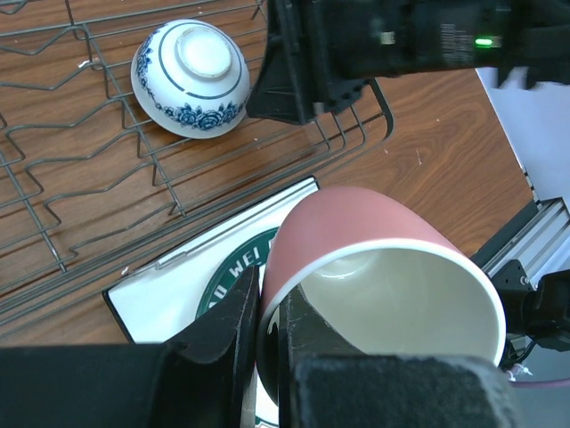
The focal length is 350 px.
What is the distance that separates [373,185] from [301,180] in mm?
163

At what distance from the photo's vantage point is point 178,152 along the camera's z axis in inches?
14.35

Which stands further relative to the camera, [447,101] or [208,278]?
[447,101]

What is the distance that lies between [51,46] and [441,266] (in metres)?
0.391

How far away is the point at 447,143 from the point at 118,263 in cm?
49.6

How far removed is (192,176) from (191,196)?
2.1 cm

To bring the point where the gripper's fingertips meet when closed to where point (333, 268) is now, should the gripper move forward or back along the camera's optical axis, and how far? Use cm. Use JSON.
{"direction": "forward", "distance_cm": 4.0}

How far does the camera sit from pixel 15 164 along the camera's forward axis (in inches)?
11.90

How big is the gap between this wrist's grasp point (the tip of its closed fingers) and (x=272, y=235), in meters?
0.162

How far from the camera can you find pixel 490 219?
22.40 inches

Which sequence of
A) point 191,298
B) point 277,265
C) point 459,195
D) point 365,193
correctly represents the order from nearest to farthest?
point 277,265
point 365,193
point 191,298
point 459,195

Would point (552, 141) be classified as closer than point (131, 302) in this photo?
No

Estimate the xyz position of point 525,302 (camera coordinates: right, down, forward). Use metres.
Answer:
(0.313, 0.115, 0.459)

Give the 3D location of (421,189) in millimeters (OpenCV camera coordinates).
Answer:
(193, -40, 510)

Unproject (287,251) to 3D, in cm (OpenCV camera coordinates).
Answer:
(-0.1, 1.2, 12.1)

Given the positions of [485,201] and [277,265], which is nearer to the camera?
[277,265]

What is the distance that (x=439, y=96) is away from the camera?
1.832ft

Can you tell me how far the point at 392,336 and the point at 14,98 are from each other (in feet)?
1.207

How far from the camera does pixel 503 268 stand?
552 millimetres

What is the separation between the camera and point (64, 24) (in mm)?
335

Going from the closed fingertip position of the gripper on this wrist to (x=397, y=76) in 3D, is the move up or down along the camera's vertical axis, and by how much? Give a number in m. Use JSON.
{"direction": "up", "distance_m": 0.121}

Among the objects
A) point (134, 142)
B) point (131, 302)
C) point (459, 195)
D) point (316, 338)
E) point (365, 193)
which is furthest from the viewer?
point (459, 195)

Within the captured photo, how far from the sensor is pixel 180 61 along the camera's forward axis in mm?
299

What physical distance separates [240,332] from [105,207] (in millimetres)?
295

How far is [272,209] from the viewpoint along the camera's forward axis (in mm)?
326

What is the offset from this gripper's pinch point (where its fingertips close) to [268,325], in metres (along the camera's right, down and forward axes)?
(0.001, 0.009, -0.042)

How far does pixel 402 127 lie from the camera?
51.1 centimetres
